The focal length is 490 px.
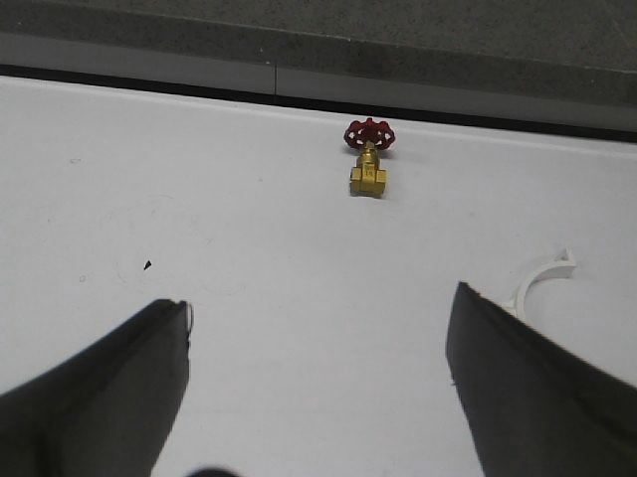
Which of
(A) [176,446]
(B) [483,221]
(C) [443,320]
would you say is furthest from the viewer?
(B) [483,221]

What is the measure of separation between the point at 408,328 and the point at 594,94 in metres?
0.32

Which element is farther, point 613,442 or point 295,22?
point 295,22

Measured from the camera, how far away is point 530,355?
88 mm

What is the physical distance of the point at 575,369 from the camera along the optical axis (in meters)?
0.08

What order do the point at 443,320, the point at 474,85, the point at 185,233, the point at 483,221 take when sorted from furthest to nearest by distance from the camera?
the point at 474,85 > the point at 483,221 > the point at 185,233 > the point at 443,320

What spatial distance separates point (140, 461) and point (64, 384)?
0.03 m

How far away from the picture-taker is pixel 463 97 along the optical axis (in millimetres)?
537

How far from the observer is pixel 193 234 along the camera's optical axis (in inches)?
17.27

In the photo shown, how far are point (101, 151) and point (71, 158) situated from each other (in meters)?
0.03

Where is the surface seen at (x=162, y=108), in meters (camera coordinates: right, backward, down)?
(-0.171, -0.536, -0.118)

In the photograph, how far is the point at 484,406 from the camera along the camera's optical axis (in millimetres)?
104

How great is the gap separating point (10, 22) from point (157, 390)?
0.54 m

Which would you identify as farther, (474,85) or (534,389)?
(474,85)

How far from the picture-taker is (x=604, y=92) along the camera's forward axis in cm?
50.7

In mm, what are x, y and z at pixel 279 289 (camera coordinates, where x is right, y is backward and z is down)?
(-34, -412, 62)

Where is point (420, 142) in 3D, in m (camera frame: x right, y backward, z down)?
(0.112, -0.539, -0.082)

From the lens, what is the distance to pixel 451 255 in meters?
0.45

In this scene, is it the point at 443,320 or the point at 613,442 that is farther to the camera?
the point at 443,320

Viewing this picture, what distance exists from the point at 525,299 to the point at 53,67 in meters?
0.54

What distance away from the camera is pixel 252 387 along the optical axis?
36.0cm

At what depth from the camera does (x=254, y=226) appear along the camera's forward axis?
45.1 centimetres

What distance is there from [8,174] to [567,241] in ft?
1.75
